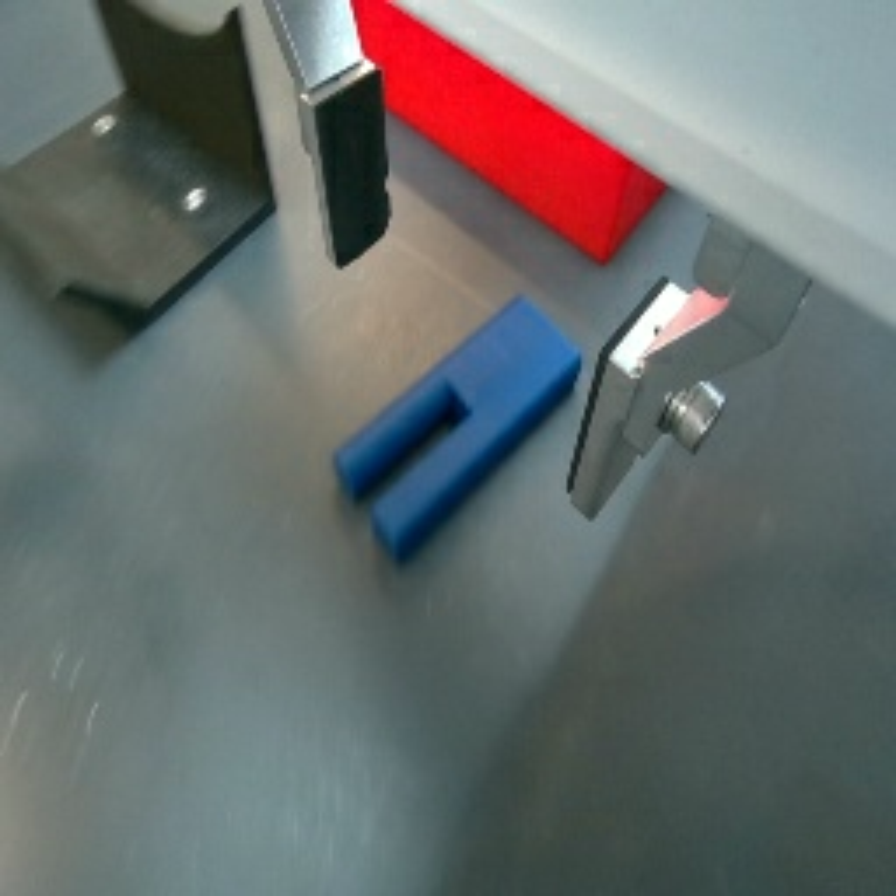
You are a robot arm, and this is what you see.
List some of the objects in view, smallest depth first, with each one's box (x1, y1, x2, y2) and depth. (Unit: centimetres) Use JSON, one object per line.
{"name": "blue U-shaped block", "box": [336, 298, 581, 560], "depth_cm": 21.5}
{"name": "red block", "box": [354, 0, 665, 262], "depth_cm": 25.8}
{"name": "black metal bracket", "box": [0, 0, 273, 326], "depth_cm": 26.9}

